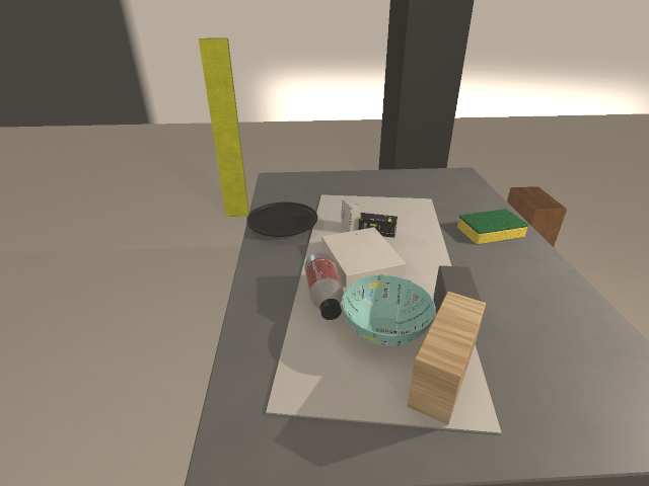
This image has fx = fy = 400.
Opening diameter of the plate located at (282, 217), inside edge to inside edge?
6 in.
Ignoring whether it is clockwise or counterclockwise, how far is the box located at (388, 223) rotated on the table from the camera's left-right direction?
14°.
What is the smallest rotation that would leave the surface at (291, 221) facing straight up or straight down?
0°.
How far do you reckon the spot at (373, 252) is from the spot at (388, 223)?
4 in.
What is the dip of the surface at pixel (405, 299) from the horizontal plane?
54°.
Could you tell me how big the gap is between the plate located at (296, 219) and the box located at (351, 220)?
2 in.
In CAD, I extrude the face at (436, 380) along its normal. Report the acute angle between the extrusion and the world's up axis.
90°.
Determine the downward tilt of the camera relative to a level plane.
32°.
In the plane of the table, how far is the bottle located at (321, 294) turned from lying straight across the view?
81°.
